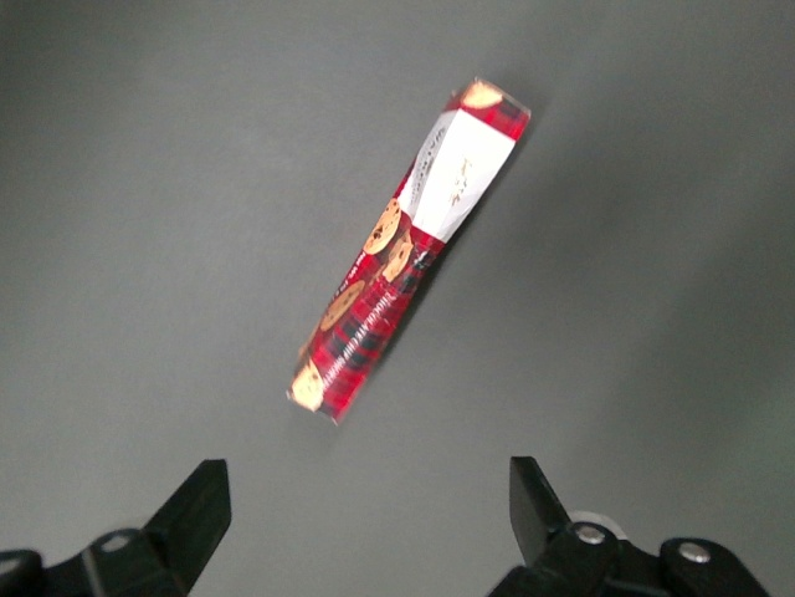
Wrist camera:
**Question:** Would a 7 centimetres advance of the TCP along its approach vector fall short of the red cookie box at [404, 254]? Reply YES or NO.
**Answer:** YES

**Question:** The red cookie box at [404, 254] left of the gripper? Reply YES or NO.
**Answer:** NO

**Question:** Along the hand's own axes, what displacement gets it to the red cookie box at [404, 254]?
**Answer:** right: 1.5 centimetres, then up: 6.0 centimetres, then forward: 15.4 centimetres

